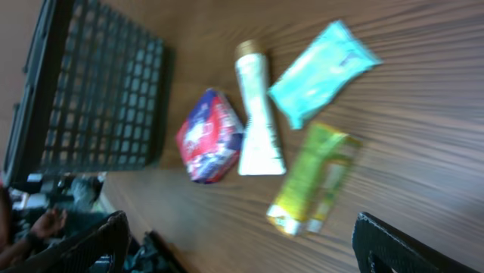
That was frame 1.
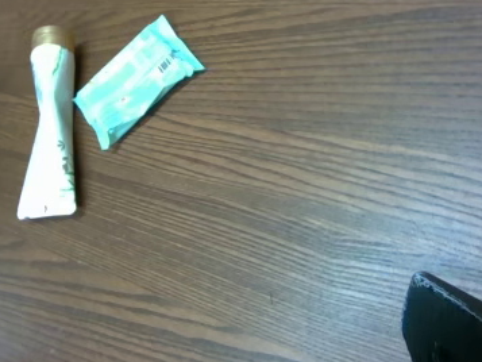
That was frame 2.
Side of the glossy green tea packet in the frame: left.
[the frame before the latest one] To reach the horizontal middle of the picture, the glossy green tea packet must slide left.
